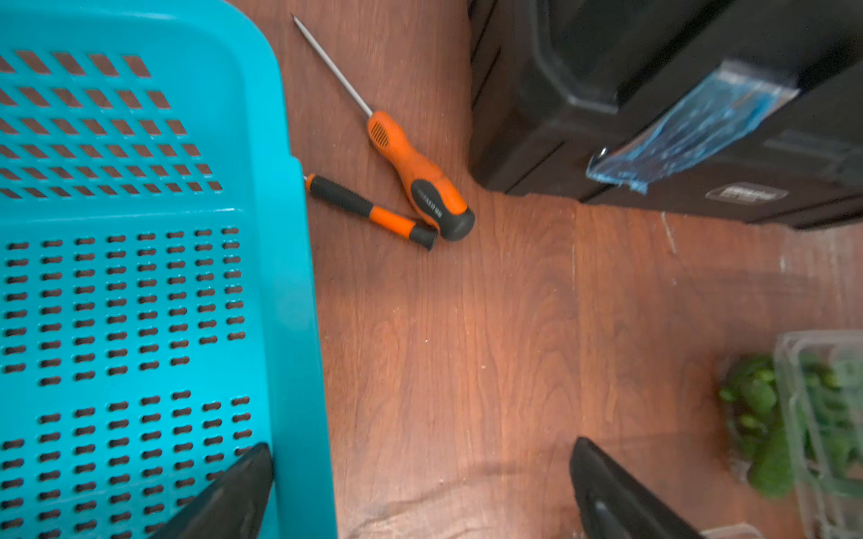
How much more forward travel do the fingers need to be level with the teal basket at (160, 346) in m? Return JSON. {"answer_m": 0.073}
The black toolbox at (582, 68) relative to the end effector axis, up/down, as seen from the wrist camera in m? Return JSON. Count down as positive. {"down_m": -0.104}
left or right to line up w/ the teal basket at (160, 346)? Return JSON. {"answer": "left"}
Is the orange-and-black screwdriver at (436, 199) less than 0.097 metres from where the fingers end? Return JSON. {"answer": false}
please estimate depth for the black toolbox at (582, 68)
Answer in m. Return JSON. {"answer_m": 0.125}
Relative to my gripper, is the black toolbox at (582, 68) on the left or the right? Return JSON. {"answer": "right"}
